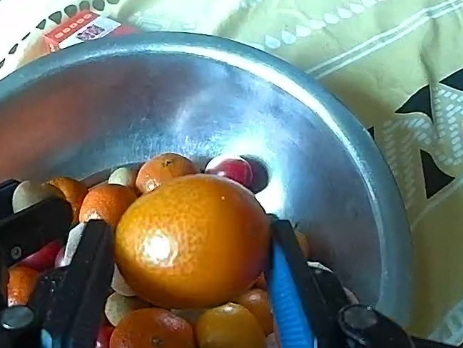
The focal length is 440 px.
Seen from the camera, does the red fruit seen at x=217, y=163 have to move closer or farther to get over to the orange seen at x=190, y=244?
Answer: Closer
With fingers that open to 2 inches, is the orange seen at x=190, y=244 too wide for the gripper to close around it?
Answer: No
